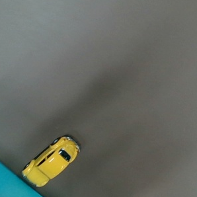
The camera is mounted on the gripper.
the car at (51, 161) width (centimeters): 4.7
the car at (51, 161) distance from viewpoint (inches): 17.0
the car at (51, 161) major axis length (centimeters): 10.6
